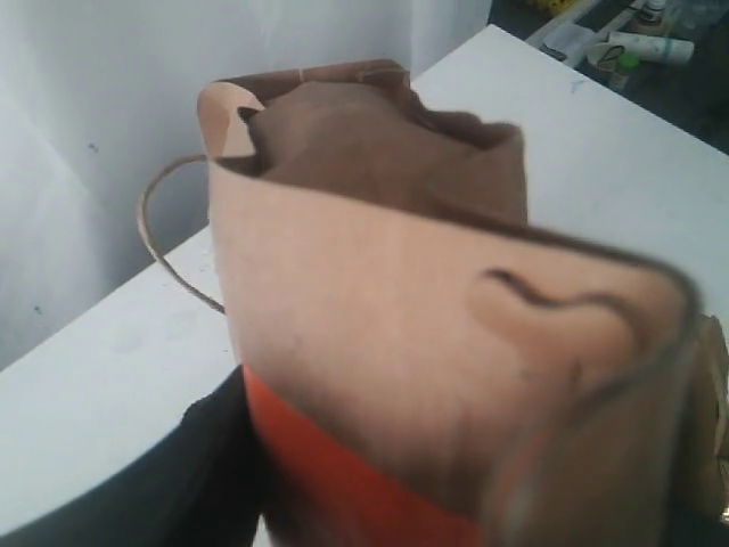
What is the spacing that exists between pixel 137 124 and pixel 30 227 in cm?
13.9

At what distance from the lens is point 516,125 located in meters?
0.66

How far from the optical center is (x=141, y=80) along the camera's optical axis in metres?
0.52

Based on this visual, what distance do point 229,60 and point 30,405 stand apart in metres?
0.38

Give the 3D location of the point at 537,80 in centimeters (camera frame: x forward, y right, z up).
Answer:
(71.6, 22.0, 21.3)

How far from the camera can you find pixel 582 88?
2.321 feet

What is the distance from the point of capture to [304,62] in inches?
25.75

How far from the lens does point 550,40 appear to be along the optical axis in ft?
5.74

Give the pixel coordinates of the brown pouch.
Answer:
(377,285)

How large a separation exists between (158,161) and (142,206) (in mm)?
53

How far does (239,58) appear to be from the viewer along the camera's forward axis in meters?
0.58

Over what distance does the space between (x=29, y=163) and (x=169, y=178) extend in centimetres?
14.6

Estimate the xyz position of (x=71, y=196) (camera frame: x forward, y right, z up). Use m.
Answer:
(0.544, -0.281, 0.050)

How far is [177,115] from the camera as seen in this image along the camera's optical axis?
22.53 inches

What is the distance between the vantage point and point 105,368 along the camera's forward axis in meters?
0.53
